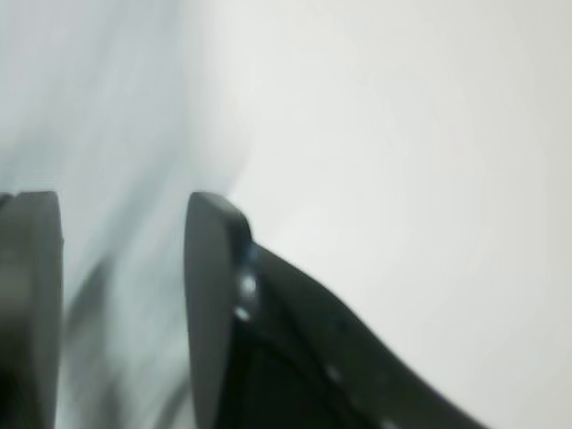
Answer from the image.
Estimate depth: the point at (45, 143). 16.8 centimetres
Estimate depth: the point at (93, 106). 17.6 centimetres
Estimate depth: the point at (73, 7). 17.5 centimetres
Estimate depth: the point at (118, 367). 17.1 centimetres
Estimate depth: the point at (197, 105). 19.3 centimetres
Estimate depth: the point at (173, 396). 17.9 centimetres
